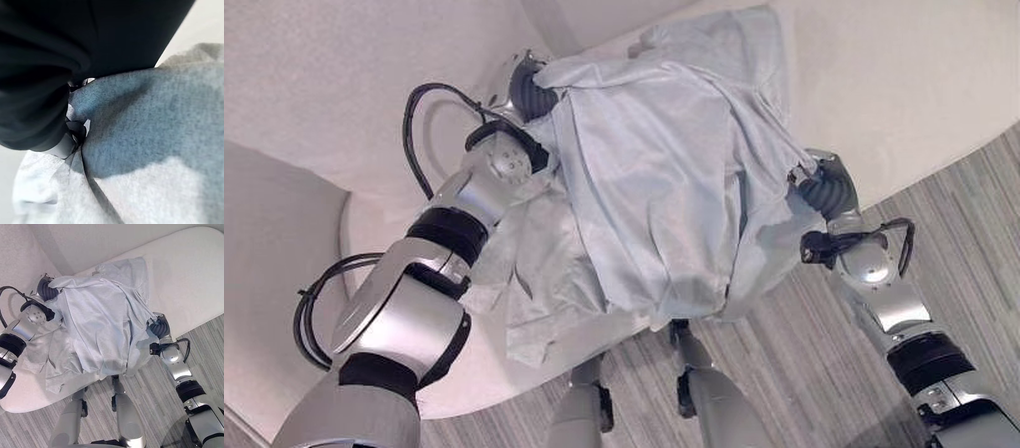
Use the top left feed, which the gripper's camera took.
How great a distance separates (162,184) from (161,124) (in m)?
0.034

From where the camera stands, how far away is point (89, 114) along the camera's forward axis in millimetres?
93

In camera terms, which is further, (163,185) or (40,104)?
(163,185)

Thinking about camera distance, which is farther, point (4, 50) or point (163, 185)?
point (163, 185)

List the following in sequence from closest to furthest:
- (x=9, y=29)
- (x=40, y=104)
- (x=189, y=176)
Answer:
(x=9, y=29) → (x=40, y=104) → (x=189, y=176)

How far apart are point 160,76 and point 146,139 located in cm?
3.8

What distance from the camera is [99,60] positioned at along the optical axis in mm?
72

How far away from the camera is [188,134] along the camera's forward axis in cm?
8.9

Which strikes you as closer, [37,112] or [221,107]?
[37,112]

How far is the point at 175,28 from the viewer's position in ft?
0.216

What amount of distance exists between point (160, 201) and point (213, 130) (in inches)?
1.91

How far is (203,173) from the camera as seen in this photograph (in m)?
0.081

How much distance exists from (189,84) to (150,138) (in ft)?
0.121

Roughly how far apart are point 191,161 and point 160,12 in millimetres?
74

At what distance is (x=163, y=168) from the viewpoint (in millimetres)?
89

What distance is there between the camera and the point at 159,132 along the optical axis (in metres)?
0.092

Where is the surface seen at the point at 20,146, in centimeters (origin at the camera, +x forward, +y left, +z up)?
(6.6, 4.4, -1.7)

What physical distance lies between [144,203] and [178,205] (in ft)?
0.060

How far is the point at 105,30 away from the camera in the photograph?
4.9 cm

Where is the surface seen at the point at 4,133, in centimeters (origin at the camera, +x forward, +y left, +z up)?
(5.5, 4.4, -0.9)

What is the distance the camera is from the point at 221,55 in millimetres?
115

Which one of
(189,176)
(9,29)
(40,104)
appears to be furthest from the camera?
(189,176)

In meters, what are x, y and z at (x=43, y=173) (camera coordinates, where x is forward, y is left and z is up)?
(0.099, 0.049, -0.044)
